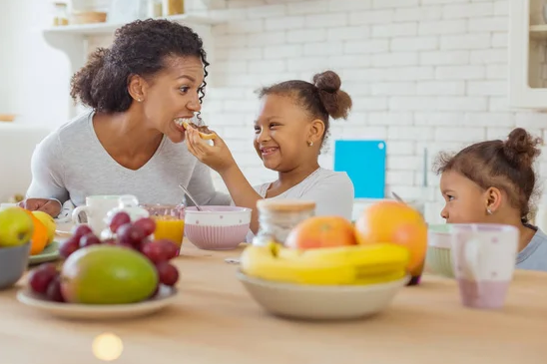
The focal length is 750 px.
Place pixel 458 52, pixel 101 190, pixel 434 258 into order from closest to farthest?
1. pixel 434 258
2. pixel 101 190
3. pixel 458 52

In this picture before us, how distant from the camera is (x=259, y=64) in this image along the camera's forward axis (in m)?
4.23

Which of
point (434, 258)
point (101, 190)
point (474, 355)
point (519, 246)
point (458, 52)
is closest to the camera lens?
point (474, 355)

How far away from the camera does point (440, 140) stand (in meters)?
3.74

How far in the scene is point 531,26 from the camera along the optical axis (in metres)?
3.26

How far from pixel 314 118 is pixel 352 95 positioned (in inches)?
53.9

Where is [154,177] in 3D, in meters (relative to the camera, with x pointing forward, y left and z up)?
(2.66, 0.42, 0.02)

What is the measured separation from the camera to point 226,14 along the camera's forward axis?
4.32m

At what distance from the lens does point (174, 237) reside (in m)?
1.58

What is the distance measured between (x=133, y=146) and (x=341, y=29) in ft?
5.66

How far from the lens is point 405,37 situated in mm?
3816

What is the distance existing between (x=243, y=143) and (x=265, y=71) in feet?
1.41

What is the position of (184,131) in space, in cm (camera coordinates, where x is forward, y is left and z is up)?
(261, 31, 18)

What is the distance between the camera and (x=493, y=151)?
2.29 m

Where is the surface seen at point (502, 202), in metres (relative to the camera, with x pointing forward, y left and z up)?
(2.26, -0.69, -0.06)

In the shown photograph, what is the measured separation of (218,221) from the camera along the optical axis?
65.5 inches

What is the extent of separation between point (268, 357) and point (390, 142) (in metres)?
3.09

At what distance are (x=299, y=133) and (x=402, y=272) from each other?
62.7 inches

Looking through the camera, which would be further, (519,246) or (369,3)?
(369,3)

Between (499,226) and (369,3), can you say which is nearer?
(499,226)

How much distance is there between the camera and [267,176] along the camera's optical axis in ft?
13.8

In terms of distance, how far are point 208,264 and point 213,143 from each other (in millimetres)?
1215

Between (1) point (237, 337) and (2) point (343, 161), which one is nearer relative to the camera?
(1) point (237, 337)
